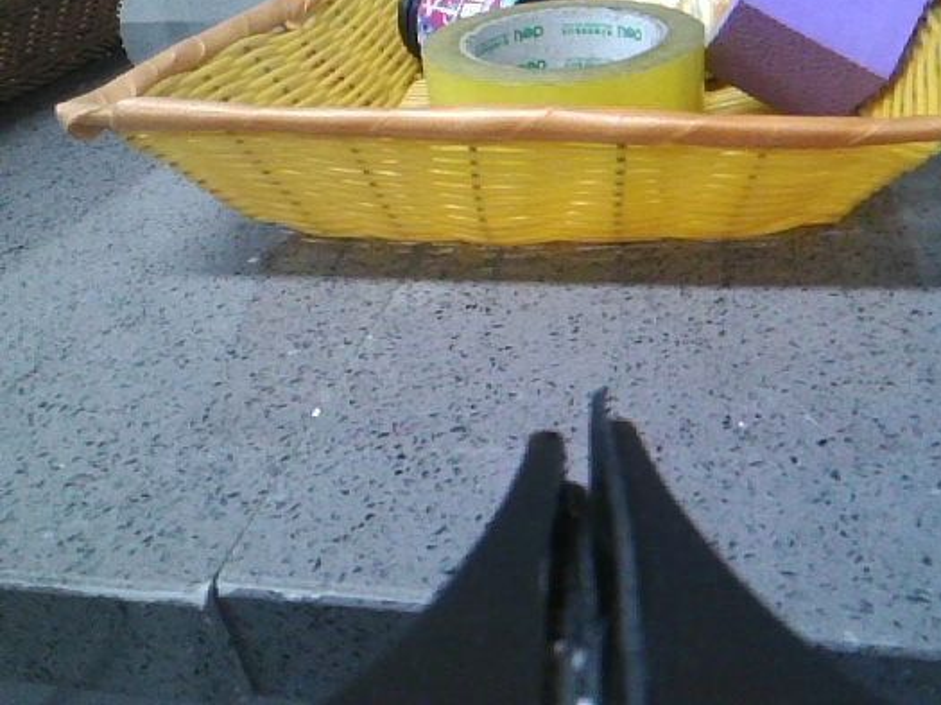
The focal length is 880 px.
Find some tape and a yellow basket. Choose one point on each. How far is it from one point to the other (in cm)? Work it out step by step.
Tape: at (563, 51), depth ≈ 39.1 cm
Yellow basket: at (384, 176), depth ≈ 29.2 cm
Offset in the image plane ≈ 8.7 cm
Depth offset = 39.1 − 29.2 = 9.9 cm
Total distance = √(offset in the image plane² + depth offset²) = √(8.7² + 9.9²) = 13.2 cm
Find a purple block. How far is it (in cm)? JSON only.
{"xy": [814, 33], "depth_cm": 31.0}
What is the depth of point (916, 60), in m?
0.31
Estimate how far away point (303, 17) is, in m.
0.42
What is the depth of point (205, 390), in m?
0.26
